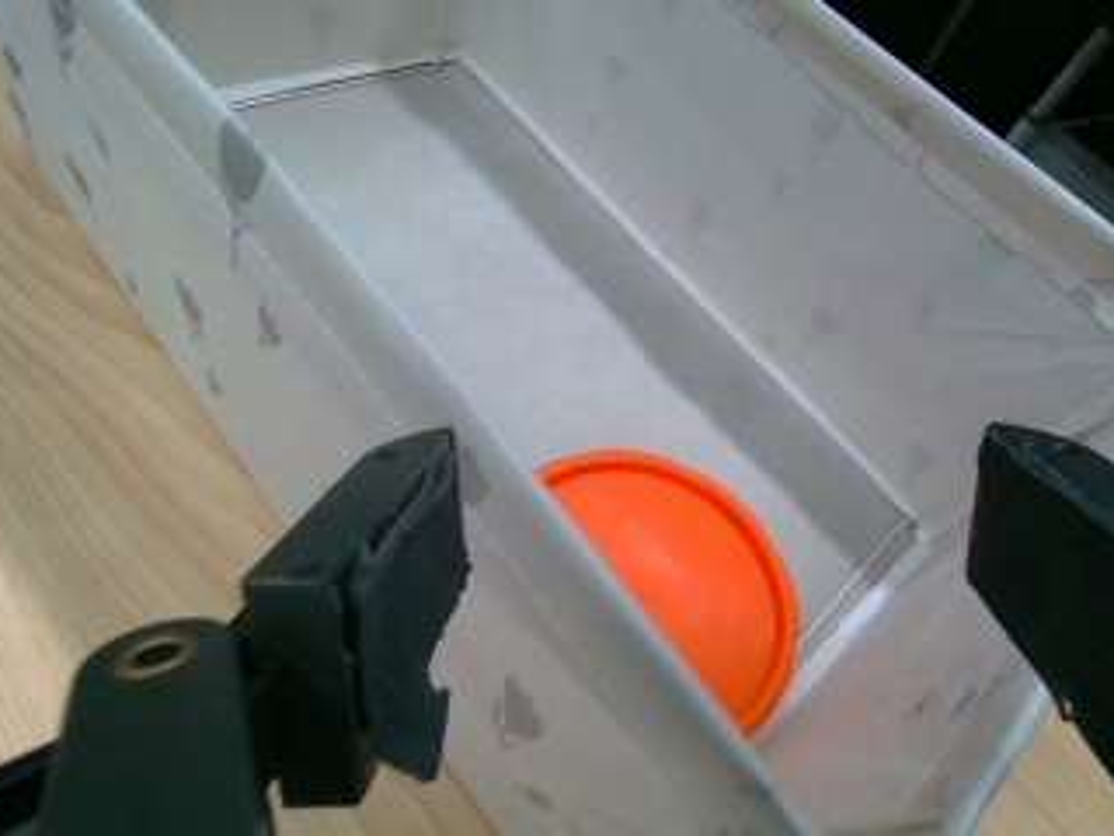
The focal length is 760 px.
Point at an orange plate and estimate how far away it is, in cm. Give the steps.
Position in the image: (680, 541)
Edges: (609, 449), (789, 675)
Apparent size = sqrt((789 - 609)^2 + (675 - 449)^2) = 289 px
Actual size ≈ 13.7 cm
Depth = focal length * actual size / apparent size = 760 * 13.7 / 289 = 36.0 cm
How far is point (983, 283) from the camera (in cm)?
35.2
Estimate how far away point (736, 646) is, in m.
0.351
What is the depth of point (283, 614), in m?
0.065
